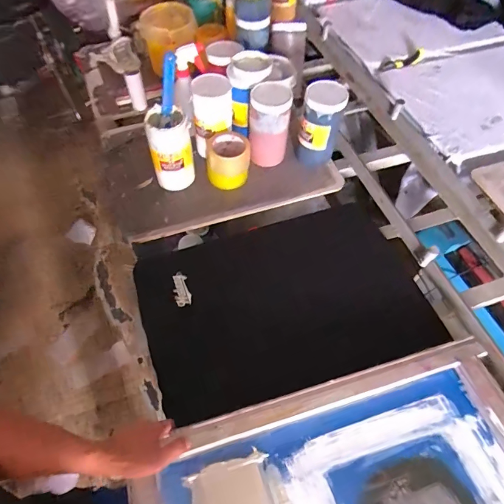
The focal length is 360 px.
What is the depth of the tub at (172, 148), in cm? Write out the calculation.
Edge pixels: (159, 104), (170, 191)
Actual size: about 20.5 cm
Apparent size = sqrt((170 - 159)^2 + (191 - 104)^2) = 88 px
Distance from the camera = focal length * actual size / apparent size = 360 * 20.5 / 88 = 83.9 cm
